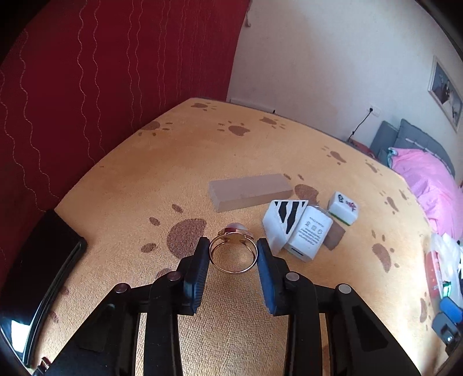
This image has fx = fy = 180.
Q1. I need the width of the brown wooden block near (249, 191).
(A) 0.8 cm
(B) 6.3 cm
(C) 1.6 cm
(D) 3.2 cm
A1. D

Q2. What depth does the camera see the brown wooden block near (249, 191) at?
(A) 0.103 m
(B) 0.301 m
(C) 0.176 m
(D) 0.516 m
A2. C

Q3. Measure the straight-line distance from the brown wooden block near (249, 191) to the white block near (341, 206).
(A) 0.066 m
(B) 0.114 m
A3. B

